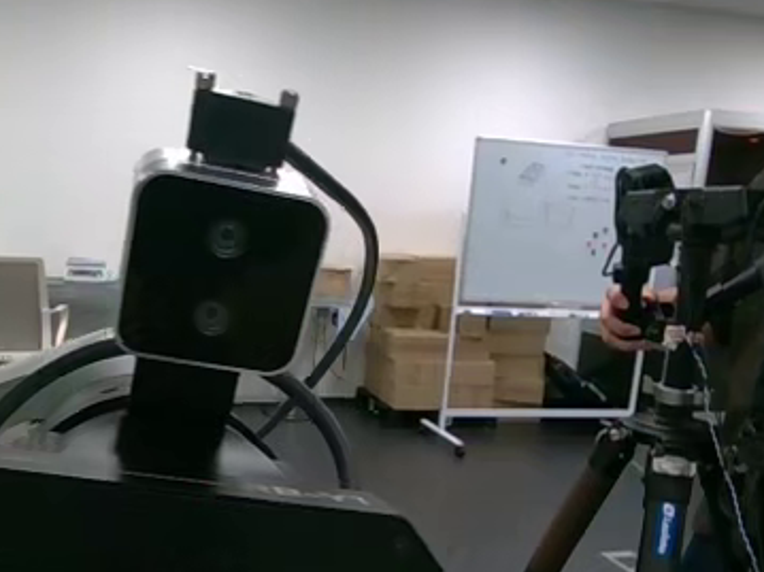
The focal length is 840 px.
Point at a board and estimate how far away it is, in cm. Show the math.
Pixel: (530, 224)
Opposite edges: (555, 304), (569, 143)
Span in pixels = √((569 - 555)² + (304 - 143)²) = 162 px
True span ≈ 92.0 cm
Depth = focal length · true span / span in pixels = 840 · 92.0 / 162 = 477.0 cm
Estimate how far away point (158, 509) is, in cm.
16.5
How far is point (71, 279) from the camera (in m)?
4.891
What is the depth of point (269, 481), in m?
0.193
